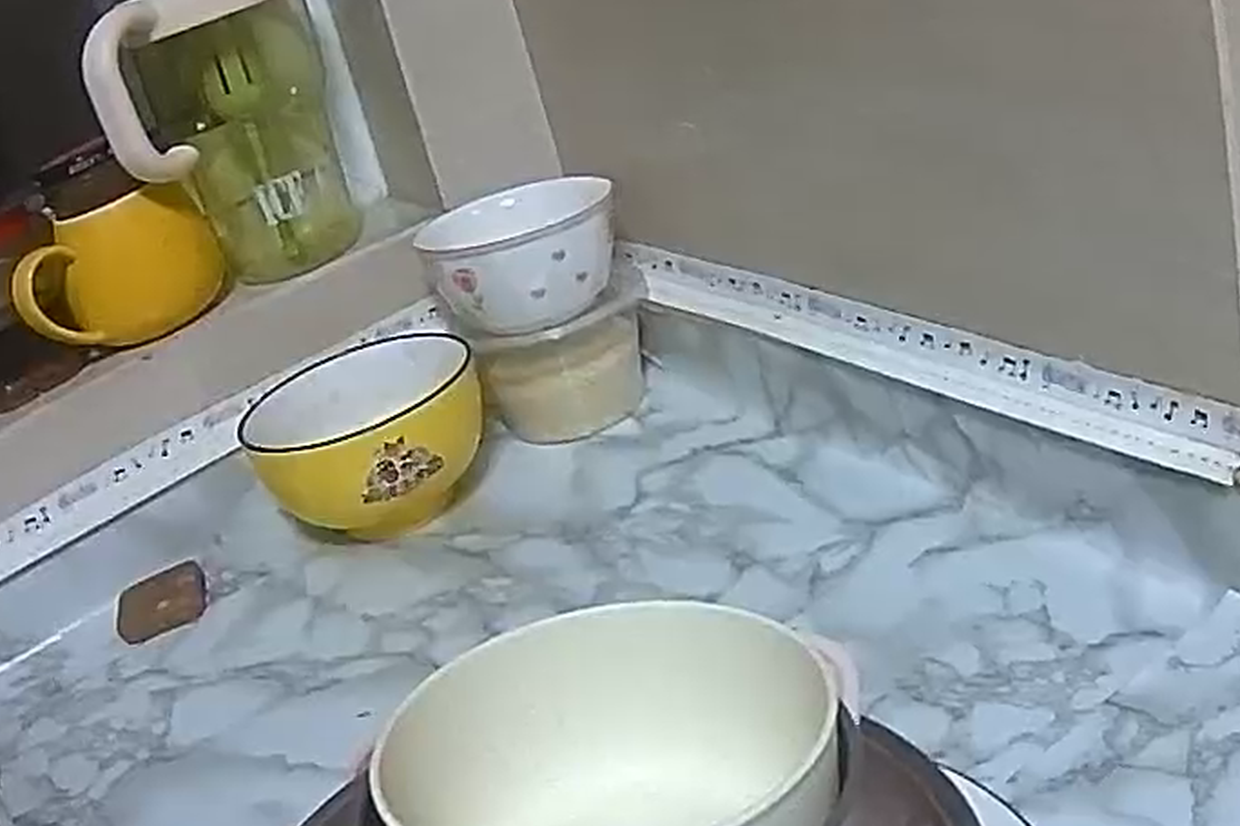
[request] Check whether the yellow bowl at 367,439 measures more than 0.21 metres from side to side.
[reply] no
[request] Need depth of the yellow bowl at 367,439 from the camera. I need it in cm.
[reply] approximately 63.5 centimetres
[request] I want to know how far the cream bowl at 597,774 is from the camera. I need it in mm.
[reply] approximately 370 millimetres
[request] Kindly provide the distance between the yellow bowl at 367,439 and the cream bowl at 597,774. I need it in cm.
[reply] approximately 32.5 centimetres
